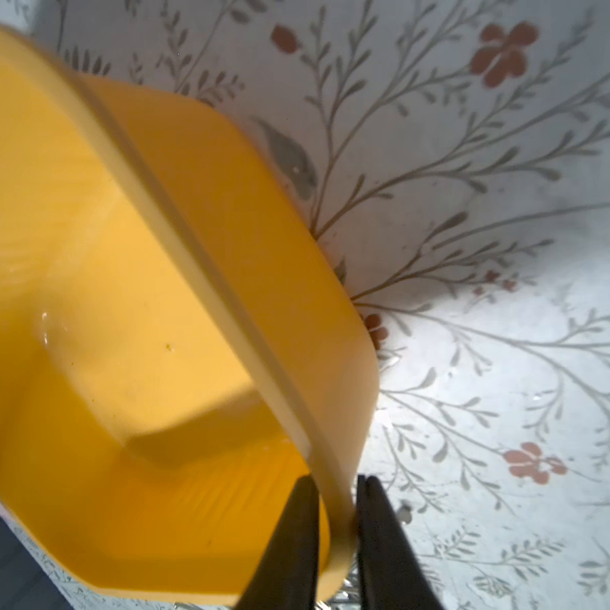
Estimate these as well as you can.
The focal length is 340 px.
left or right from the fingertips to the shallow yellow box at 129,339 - Left.
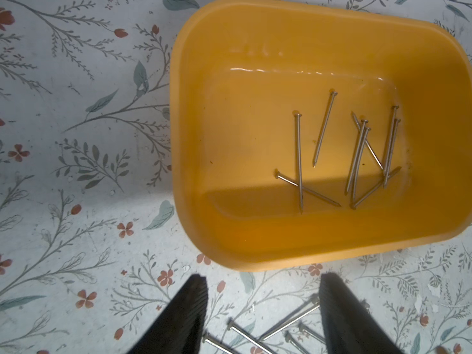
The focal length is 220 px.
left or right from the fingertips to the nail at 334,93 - Right.
